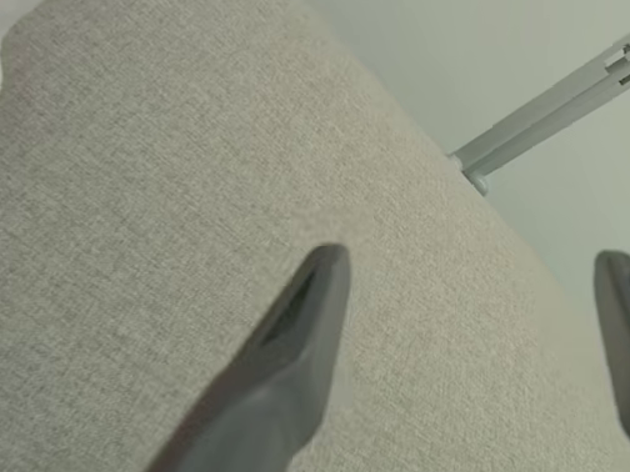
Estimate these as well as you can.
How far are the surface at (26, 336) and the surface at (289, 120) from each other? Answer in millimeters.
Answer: Somewhere around 163mm.
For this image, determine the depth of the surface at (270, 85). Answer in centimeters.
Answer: Somewhere near 31.1cm.
